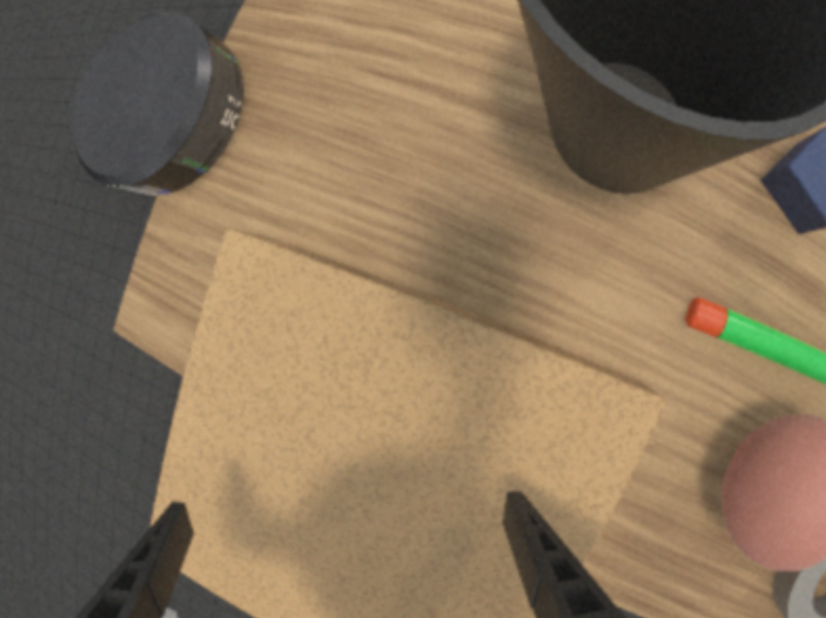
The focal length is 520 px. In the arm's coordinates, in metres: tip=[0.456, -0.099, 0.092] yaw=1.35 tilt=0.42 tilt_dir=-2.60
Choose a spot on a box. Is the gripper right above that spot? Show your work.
Box: pixel (385, 465)
Where the gripper would land: (371, 487)
Offset right in the image ~ 0.005 m
Offset up in the image ~ 0.008 m
Image right, in the arm's axes = (cos(yaw), sin(yaw)) = (cos(1.35), sin(1.35)) = (0.219, 0.976)
Image up, in the arm's axes = (-sin(yaw), cos(yaw)) = (-0.976, 0.219)
Move = offset right * image right + offset up * image up = 0.005 * (0.219, 0.976) + 0.008 * (-0.976, 0.219) = (-0.007, 0.007) m
Target = tip + move = (0.456, -0.099) + (-0.007, 0.007) = (0.449, -0.092) m
Length of the move = sqrt((-0.007)**2 + 0.007**2) = 0.010 m
Lined up (within 0.02 m)? 0.010 < 0.02, so yes
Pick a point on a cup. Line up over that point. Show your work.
Cup: pixel (677, 5)
Where the gripper would land: (371, 487)
Offset right in the image ~ 0.110 m
Offset up in the image ~ 0.154 m
Image right, in the arm's axes = (cos(yaw), sin(yaw)) = (cos(1.35), sin(1.35)) = (0.219, 0.976)
Image up, in the arm's axes = (-sin(yaw), cos(yaw)) = (-0.976, 0.219)
Move = offset right * image right + offset up * image up = 0.110 * (0.219, 0.976) + 0.154 * (-0.976, 0.219) = (-0.126, 0.141) m
Target = tip + move = (0.456, -0.099) + (-0.126, 0.141) = (0.330, 0.042) m
Length of the move = sqrt((-0.126)**2 + 0.141**2) = 0.189 m
Lined up before moving (within 0.02 m)? 0.189 >= 0.02, so no
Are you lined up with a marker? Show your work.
Marker: pixel (797, 358)
Where the gripper would land: (371, 487)
Offset right in the image ~ 0.159 m
Offset up in the image ~ 0.039 m
Image right, in the arm's axes = (cos(yaw), sin(yaw)) = (cos(1.35), sin(1.35)) = (0.219, 0.976)
Image up, in the arm's axes = (-sin(yaw), cos(yaw)) = (-0.976, 0.219)
Move = offset right * image right + offset up * image up = 0.159 * (0.219, 0.976) + 0.039 * (-0.976, 0.219) = (-0.003, 0.164) m
Target = tip + move = (0.456, -0.099) + (-0.003, 0.164) = (0.453, 0.065) m
Length of the move = sqrt((-0.003)**2 + 0.164**2) = 0.164 m
Lined up (within 0.02 m)? 0.164 >= 0.02, so no
